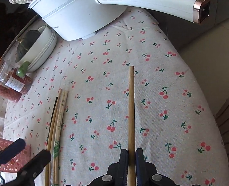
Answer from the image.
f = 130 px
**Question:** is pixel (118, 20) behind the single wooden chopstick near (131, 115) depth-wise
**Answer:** Yes.

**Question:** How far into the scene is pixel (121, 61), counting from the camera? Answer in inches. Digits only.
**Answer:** 9.0

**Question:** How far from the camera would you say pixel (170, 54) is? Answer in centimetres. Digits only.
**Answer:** 19.7

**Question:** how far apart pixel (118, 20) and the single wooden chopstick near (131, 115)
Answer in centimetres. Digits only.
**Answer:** 27.3

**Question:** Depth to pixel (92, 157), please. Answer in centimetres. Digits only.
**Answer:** 16.8

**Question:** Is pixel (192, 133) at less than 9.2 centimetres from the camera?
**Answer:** No.

